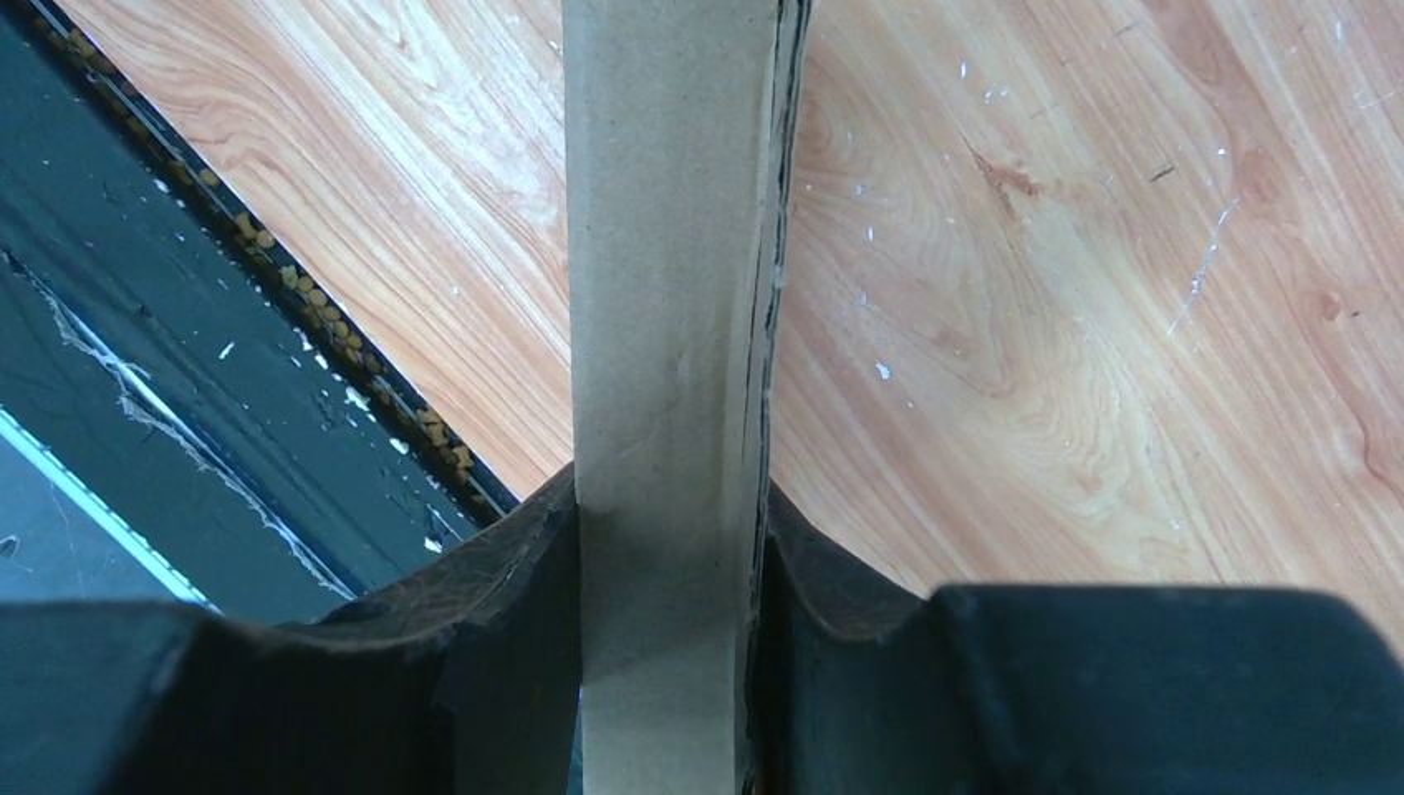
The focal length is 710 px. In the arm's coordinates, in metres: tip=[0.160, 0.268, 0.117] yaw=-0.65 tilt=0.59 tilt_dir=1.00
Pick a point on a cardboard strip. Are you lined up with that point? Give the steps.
Cardboard strip: pixel (679, 67)
Spot straight below the gripper: (666, 479)
Gap right in the picture: about 0.007 m
Gap up in the picture: about 0.075 m
Picture right, in the arm's axes = (cos(yaw), sin(yaw)) = (cos(-0.65), sin(-0.65)) = (0.796, -0.605)
Picture up, in the arm's axes = (-sin(yaw), cos(yaw)) = (0.605, 0.796)
Move = gap right * picture right + gap up * picture up = 0.007 * (0.796, -0.605) + 0.075 * (0.605, 0.796) = (0.051, 0.055) m
Target = tip + move = (0.160, 0.268) + (0.051, 0.055) = (0.211, 0.323) m
Length of the move = sqrt(0.051^2 + 0.055^2) = 0.075 m
Lined up (within 0.02 m)? 0.075 >= 0.02, so no
